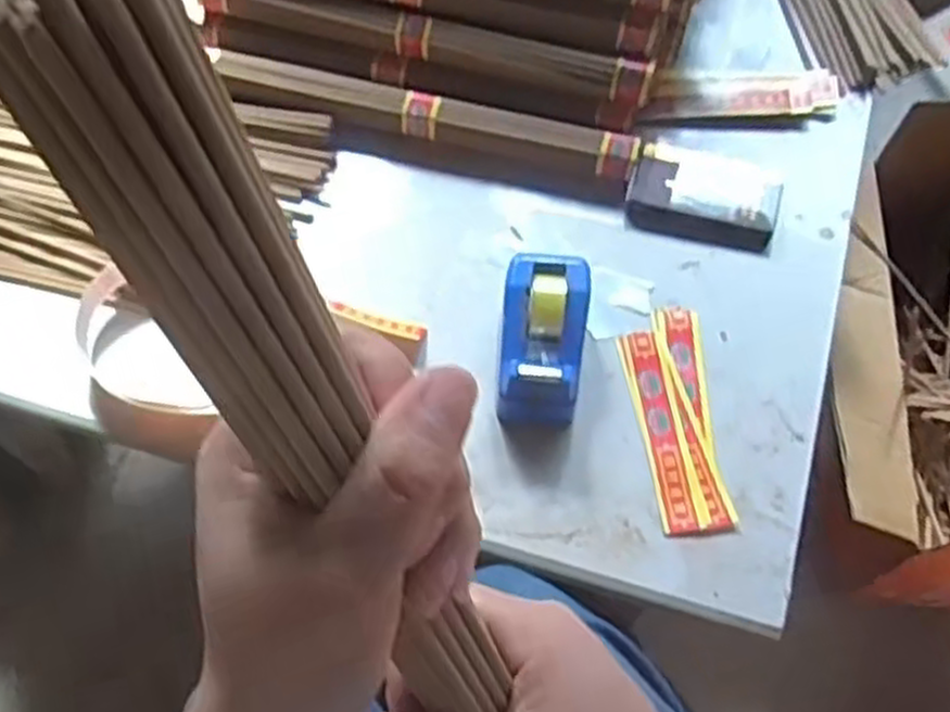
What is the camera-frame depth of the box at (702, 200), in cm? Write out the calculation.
Opposite edges: (628, 183), (779, 214)
Physical size parallel to the image plane ≈ 10.9 cm
Size in the image = √((779 − 628)² + (214 − 183)²) = 154 px
Focal length ≈ 850 px
Depth = focal length × physical size ÷ size in the image = 850 × 10.9 ÷ 154 = 60.2 cm
